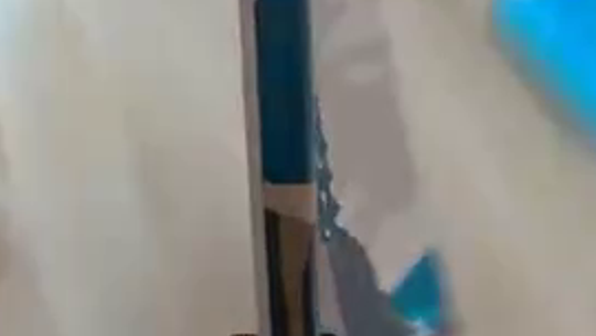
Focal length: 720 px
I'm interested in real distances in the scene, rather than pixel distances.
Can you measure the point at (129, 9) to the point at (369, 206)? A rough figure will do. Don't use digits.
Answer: thirteen centimetres
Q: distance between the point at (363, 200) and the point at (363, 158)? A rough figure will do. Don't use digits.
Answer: two centimetres
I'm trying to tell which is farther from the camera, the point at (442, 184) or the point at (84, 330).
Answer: the point at (442, 184)
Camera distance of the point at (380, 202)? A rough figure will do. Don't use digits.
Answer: thirty centimetres
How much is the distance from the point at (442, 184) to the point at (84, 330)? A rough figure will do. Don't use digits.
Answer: seventeen centimetres
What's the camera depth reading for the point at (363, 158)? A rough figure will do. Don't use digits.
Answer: thirty-one centimetres
